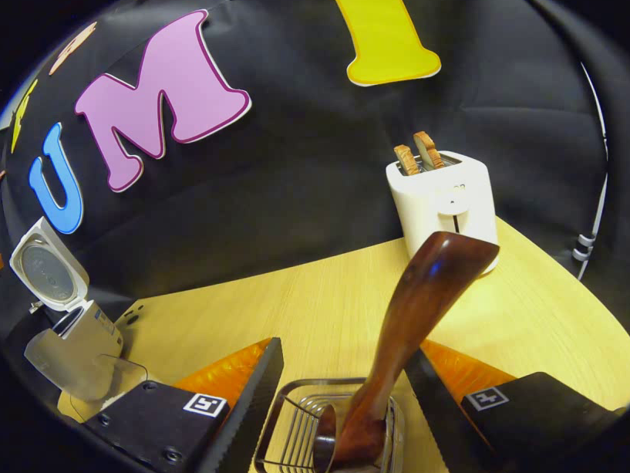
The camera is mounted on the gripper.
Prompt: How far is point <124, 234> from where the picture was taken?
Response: 46 centimeters

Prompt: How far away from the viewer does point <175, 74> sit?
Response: 27 centimeters

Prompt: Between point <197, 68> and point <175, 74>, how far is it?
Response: 4 centimeters

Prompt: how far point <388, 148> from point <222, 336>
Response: 46 centimeters

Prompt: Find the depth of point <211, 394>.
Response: 8 centimeters

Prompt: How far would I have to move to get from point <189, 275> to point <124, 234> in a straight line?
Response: 20 centimeters

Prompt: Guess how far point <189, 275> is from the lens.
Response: 56 centimeters

